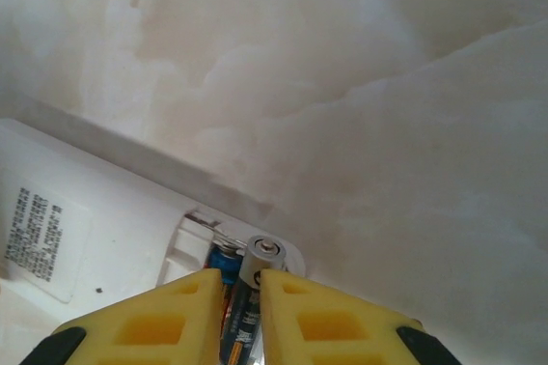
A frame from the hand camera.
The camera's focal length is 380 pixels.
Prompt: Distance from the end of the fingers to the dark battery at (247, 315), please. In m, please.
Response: 0.009 m.

